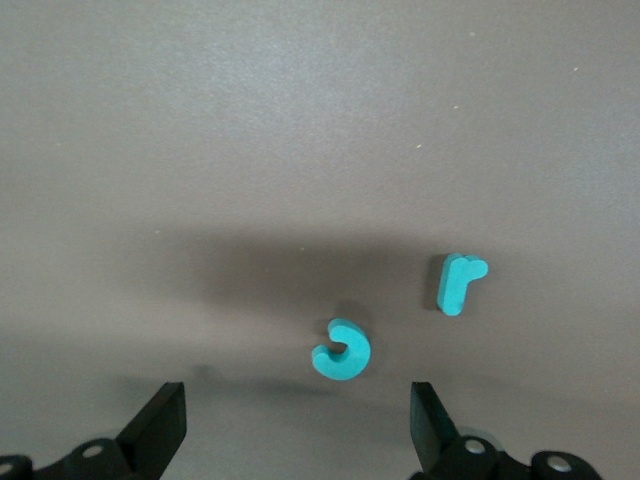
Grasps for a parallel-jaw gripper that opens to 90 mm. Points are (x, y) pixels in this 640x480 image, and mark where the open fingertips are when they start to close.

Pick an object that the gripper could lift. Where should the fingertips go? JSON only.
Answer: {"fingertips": [[417, 256], [488, 301]]}

